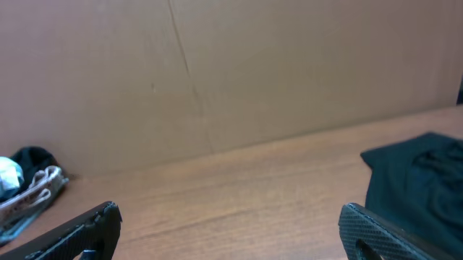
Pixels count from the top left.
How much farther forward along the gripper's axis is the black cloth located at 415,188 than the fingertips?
The black cloth located at 415,188 lies ahead of the gripper tips, along the gripper axis, by 22.4 centimetres.
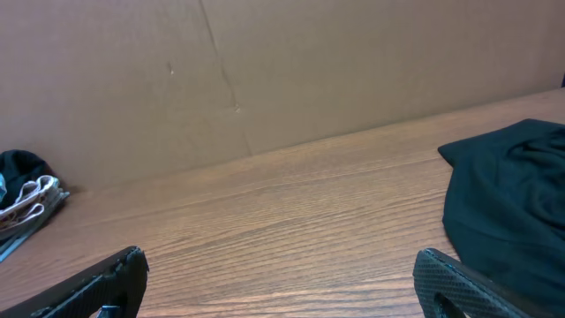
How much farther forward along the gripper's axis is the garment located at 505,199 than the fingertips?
The garment located at 505,199 lies ahead of the gripper tips, along the gripper axis, by 20.0 centimetres.
